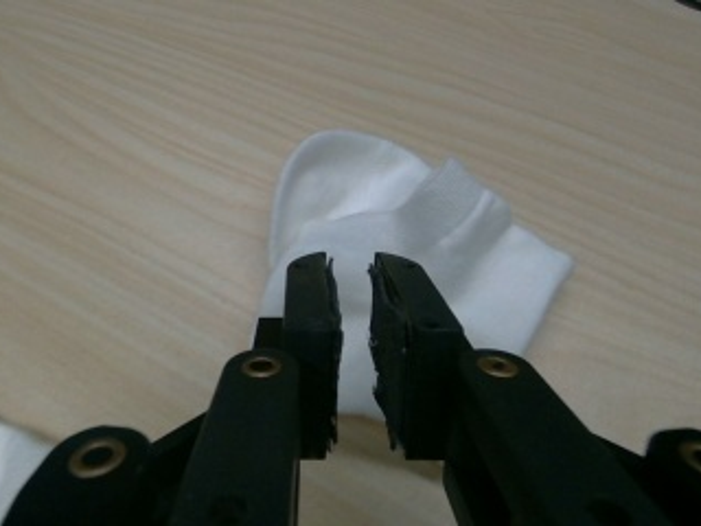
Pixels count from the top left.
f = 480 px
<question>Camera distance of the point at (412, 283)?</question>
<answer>~8.5 cm</answer>
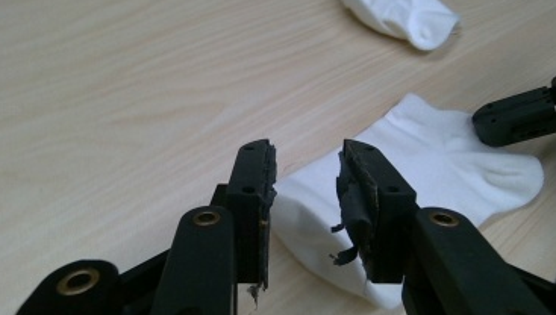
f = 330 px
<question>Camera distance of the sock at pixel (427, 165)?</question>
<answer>~19.4 cm</answer>
